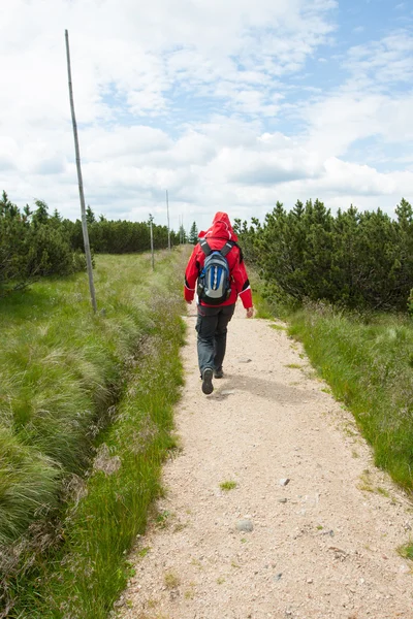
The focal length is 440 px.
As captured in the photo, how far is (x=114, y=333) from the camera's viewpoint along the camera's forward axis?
7.62 meters

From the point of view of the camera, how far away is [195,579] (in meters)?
2.66

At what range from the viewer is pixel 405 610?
7.91ft

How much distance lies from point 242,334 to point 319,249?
2535 mm

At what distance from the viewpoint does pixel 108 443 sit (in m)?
4.64

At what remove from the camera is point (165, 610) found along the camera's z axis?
96.4 inches

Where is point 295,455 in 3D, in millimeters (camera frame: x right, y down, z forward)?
(824, 1348, 4062)

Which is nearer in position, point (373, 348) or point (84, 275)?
point (373, 348)

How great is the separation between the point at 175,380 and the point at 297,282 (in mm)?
4955

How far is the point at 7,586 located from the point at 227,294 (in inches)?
139

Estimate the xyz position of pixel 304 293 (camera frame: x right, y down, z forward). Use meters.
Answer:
(2.25, -0.37, 10.13)

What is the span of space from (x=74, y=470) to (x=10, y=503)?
0.97 m

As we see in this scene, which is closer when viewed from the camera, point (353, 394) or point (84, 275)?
point (353, 394)

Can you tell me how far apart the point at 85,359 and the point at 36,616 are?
3881mm

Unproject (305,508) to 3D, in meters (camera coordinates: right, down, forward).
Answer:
(0.74, 1.48, 3.29)

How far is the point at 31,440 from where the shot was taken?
3932 mm

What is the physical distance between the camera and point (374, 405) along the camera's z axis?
15.5ft

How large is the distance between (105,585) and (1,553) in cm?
63

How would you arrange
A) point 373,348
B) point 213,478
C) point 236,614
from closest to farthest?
1. point 236,614
2. point 213,478
3. point 373,348

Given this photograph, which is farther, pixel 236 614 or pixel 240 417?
pixel 240 417

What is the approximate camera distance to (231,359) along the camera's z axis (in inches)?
282

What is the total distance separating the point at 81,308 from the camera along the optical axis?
31.0 ft

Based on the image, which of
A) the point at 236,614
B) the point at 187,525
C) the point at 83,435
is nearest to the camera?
the point at 236,614
